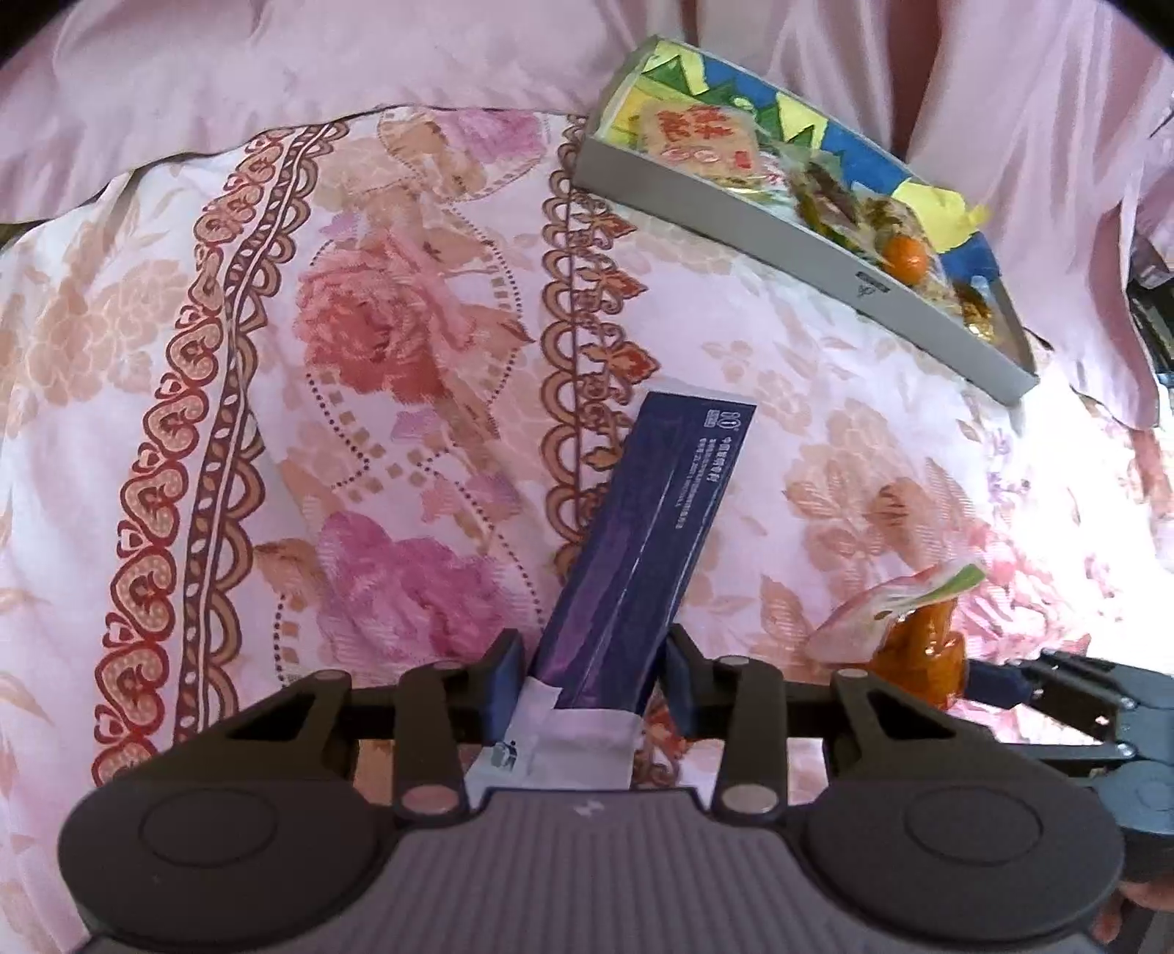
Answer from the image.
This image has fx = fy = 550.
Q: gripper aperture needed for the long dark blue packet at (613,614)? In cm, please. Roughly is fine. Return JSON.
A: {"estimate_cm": 3}
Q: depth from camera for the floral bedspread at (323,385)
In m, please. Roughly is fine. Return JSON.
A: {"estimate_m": 0.18}
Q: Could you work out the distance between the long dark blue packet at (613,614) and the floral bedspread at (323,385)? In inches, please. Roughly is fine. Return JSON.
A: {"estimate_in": 5}
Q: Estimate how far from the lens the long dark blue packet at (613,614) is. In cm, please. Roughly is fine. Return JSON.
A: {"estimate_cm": 14}
